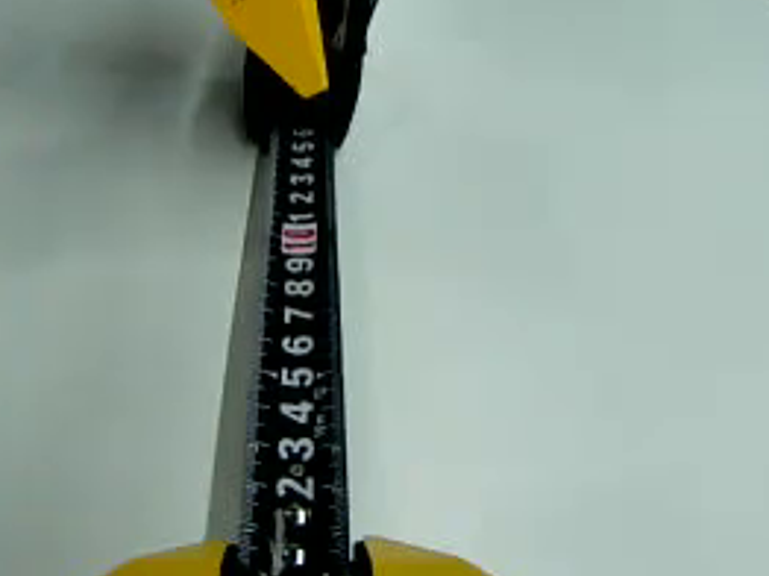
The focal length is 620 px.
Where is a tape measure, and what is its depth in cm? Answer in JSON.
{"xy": [297, 536], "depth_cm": 12.1}
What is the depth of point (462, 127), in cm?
27.2
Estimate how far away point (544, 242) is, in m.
0.226
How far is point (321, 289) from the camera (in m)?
0.173
